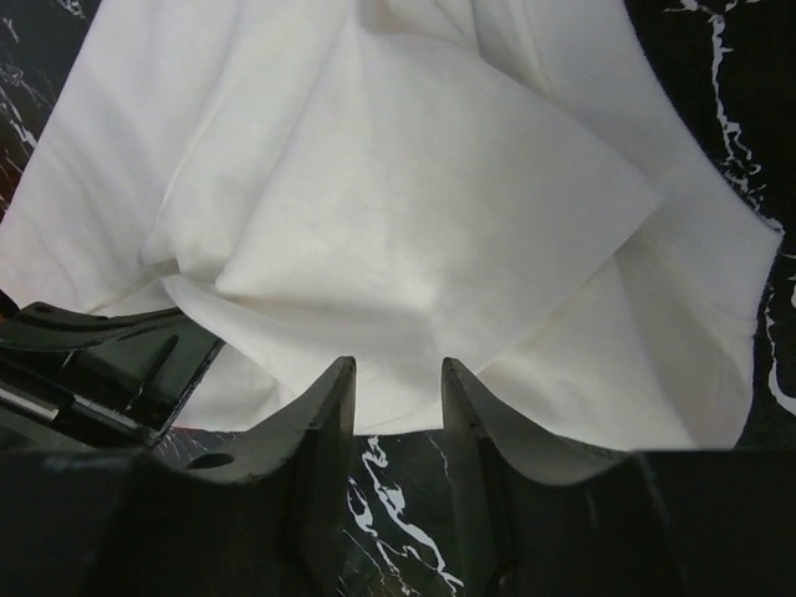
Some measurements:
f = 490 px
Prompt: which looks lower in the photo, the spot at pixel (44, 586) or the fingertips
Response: The spot at pixel (44, 586) is lower in the photo.

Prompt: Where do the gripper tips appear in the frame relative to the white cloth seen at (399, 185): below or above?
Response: The gripper tips appear below the white cloth seen at (399, 185) in the frame.

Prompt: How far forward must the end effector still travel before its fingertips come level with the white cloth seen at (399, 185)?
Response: The white cloth seen at (399, 185) is 66mm ahead.

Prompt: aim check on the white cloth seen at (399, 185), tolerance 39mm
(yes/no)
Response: Yes.

